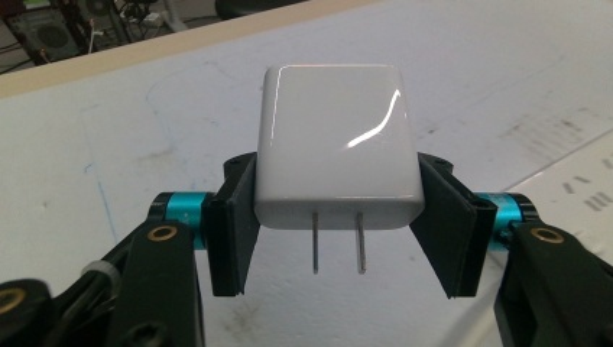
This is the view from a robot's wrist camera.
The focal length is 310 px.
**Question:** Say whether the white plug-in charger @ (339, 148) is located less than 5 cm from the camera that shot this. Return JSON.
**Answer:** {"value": false}

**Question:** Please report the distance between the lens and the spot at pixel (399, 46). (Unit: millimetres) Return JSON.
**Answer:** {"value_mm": 338}

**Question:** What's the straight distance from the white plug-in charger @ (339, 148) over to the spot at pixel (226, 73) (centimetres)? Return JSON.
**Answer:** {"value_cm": 23.4}

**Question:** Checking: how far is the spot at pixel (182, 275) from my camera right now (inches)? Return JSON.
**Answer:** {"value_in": 2.3}

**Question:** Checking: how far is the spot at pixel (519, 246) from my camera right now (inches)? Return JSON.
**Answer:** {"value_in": 2.6}

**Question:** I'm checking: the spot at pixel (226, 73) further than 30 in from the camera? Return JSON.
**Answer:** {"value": false}

